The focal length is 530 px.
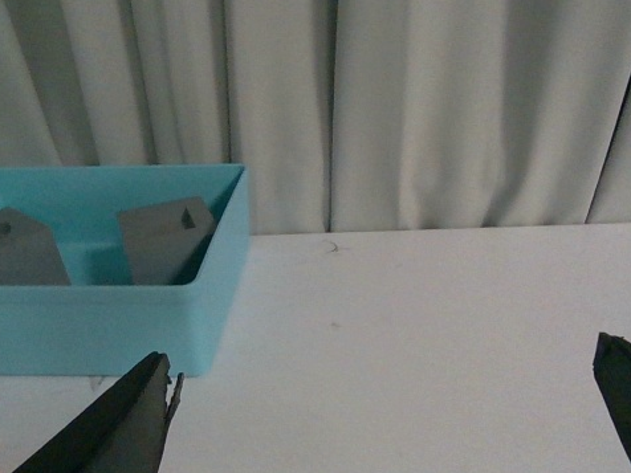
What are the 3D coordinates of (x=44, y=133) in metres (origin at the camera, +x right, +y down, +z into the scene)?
(-0.306, -0.117, 0.595)

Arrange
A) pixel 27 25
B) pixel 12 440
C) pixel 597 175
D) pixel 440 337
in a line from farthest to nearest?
pixel 597 175 → pixel 27 25 → pixel 440 337 → pixel 12 440

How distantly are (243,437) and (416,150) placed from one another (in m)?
0.362

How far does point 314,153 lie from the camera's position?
60.7cm

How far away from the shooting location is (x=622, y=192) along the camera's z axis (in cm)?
63.0

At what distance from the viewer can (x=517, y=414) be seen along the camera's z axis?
0.415 meters

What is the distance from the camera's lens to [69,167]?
60.3 centimetres

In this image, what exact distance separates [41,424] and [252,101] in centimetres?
35.9

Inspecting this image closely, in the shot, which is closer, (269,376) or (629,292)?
(269,376)

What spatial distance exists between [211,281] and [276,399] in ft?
0.365

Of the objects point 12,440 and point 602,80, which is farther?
point 602,80

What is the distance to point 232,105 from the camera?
1.860 feet

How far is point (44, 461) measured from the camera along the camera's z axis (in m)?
0.071

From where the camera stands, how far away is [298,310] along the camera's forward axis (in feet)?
1.747

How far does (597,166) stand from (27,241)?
61.5 cm

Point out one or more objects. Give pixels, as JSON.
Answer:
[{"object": "box", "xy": [68, 326]}]

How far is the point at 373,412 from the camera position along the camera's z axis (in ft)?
1.379

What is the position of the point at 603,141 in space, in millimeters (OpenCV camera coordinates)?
(322, -107, 584)
